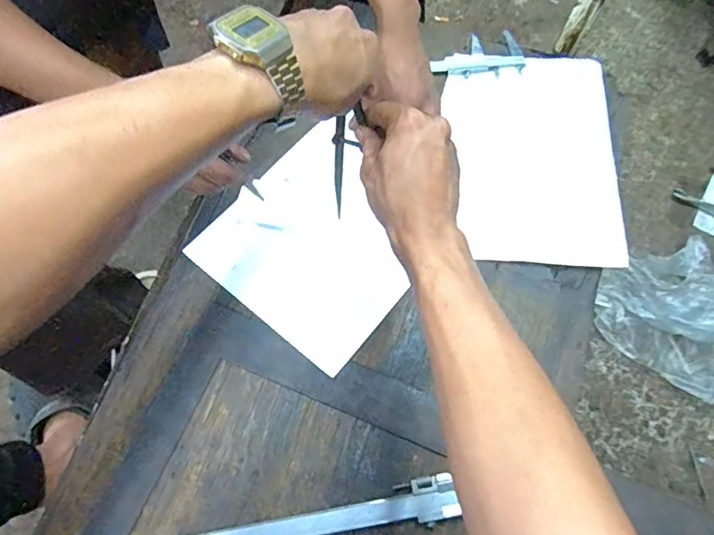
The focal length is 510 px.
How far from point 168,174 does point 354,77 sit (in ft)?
0.472

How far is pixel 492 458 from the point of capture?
0.239m

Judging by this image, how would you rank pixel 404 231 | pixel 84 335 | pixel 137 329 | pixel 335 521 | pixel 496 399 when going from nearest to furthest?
pixel 496 399
pixel 404 231
pixel 335 521
pixel 137 329
pixel 84 335

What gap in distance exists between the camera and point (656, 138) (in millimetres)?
1060

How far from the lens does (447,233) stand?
35.4cm

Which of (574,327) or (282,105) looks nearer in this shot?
(282,105)

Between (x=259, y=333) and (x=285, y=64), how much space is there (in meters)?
0.338

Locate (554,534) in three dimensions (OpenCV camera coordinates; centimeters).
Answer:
(8.1, 10.9, 20.6)

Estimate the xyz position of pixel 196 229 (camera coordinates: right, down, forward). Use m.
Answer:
(-0.192, -0.045, 0.604)

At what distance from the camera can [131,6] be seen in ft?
2.039

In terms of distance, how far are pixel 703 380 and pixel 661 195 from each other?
0.372 metres

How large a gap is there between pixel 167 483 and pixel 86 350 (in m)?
0.320

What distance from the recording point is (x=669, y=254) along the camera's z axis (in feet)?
3.060

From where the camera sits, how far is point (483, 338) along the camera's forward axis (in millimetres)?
285

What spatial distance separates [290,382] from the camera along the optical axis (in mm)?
527

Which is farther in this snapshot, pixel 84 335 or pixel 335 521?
pixel 84 335

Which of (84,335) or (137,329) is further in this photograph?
(84,335)

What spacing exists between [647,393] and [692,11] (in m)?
0.893

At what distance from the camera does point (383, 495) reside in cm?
49.0

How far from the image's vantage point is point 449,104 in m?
0.676

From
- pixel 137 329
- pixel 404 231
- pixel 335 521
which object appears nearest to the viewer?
pixel 404 231

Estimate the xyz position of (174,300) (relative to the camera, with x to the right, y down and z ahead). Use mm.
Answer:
(-201, 36, 556)

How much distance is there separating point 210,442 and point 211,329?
0.117 metres
